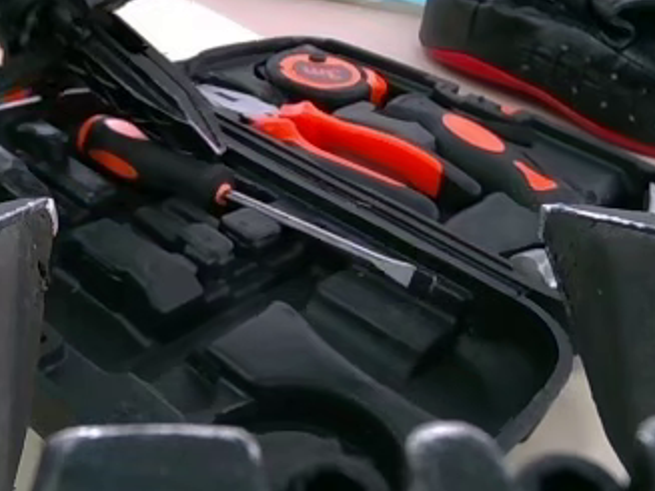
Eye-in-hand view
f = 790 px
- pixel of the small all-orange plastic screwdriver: Not in frame.
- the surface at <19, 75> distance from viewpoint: 0.32m.
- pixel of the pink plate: Not in this picture.
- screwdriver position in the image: <155, 163>
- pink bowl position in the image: Pink bowl not found.
